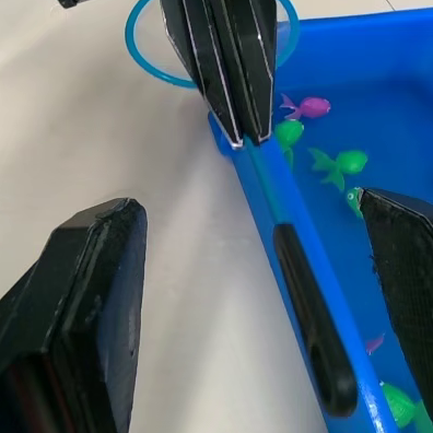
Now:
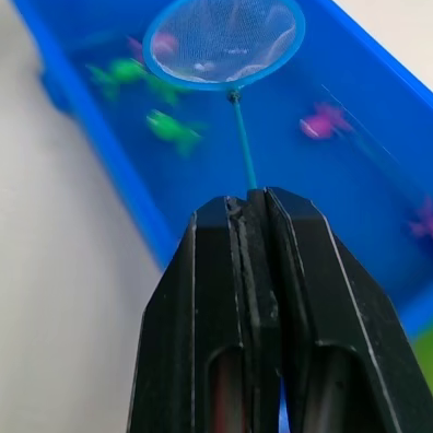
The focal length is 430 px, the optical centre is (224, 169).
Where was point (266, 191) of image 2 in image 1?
on the gripper
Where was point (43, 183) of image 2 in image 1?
[198, 231]
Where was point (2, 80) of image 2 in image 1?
[173, 115]
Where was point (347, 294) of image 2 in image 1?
on the gripper
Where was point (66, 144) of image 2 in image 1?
[225, 196]
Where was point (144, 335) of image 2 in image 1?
on the gripper
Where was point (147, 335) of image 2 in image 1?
on the gripper
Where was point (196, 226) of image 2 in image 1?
on the gripper
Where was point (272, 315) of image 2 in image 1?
on the gripper
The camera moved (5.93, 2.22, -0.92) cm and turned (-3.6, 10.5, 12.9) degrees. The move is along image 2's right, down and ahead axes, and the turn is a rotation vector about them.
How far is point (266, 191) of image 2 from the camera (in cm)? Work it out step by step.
Same point in image 1: it moves with the camera, so can't triangulate
Estimated depth ≈ 8.5 cm
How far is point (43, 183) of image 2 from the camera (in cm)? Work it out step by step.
Same point in image 1: (198, 231)
Lens distortion: small
With the camera's turn undone = (198, 231) rotated by (3.6, -10.5, -12.9) degrees = (130, 218)
Disparity in x = 130 - 43 = 87 px
Pixels from centre = 130 - 224 = -94 px
Depth = (focal length · move right - pixels from centre · move ahead) / disparity = (430 · 5.93 - (-94) · (-0.92)) / 87 = (2549.9 - 86.48) / 87 = 2463.42 / 87 = 28.3 cm
